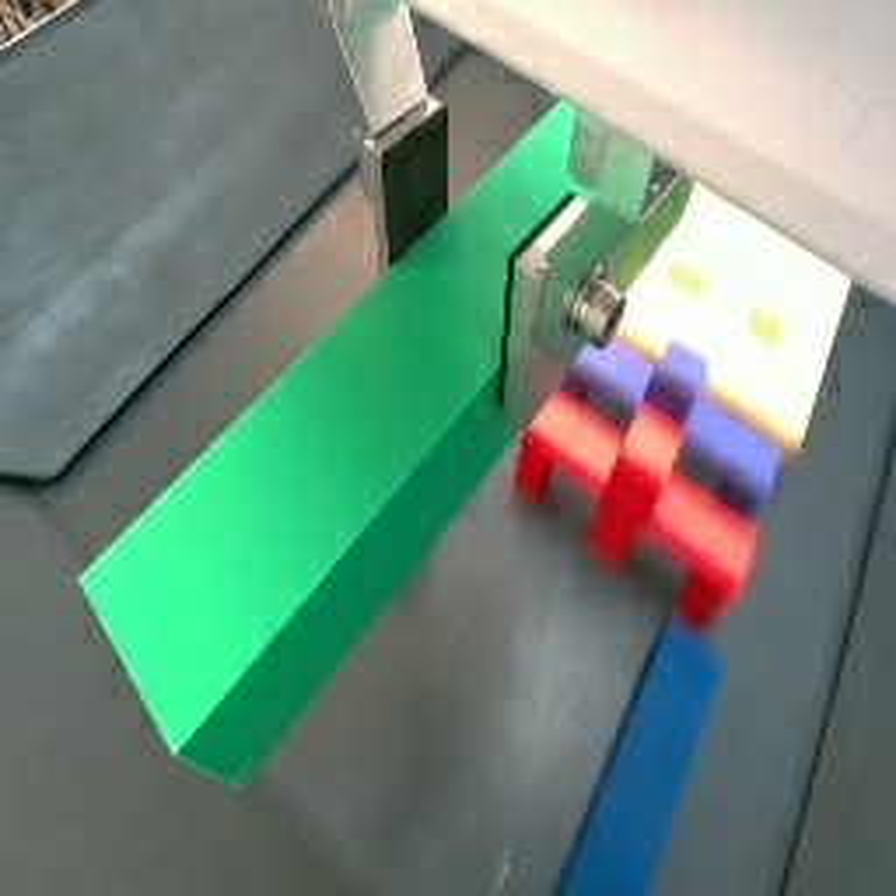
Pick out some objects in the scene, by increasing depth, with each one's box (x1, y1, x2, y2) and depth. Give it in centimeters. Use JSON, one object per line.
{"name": "blue rectangular block", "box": [556, 620, 721, 896], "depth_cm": 30.7}
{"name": "red plastic block", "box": [584, 402, 682, 567], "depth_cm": 33.5}
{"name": "red plastic block", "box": [648, 472, 756, 626], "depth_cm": 34.3}
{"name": "purple plastic block", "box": [648, 343, 707, 424], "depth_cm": 35.5}
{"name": "purple plastic block", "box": [686, 396, 780, 518], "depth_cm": 36.4}
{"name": "blue rectangular block", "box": [564, 340, 780, 518], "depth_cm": 36.4}
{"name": "red plastic block", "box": [514, 392, 623, 500], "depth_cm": 37.6}
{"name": "purple plastic block", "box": [564, 340, 651, 413], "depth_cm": 39.6}

